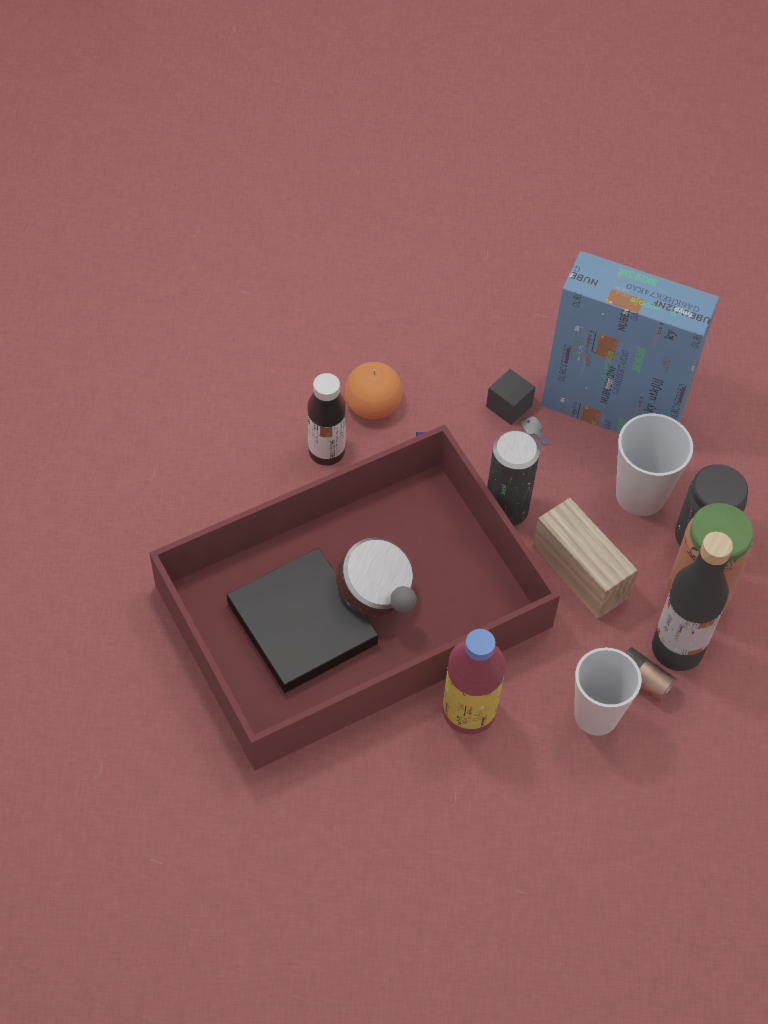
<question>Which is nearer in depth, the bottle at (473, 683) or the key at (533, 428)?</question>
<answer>bottle</answer>
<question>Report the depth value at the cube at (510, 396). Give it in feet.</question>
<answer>6.7</answer>
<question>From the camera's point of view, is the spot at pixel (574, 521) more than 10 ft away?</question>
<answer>No.</answer>
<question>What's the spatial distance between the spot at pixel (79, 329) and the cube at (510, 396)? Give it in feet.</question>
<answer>1.8</answer>
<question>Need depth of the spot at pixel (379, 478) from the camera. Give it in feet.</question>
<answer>6.5</answer>
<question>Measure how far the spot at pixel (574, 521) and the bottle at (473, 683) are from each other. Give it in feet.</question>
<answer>0.9</answer>
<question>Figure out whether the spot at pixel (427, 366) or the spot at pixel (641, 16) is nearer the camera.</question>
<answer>spot at pixel (427, 366)</answer>
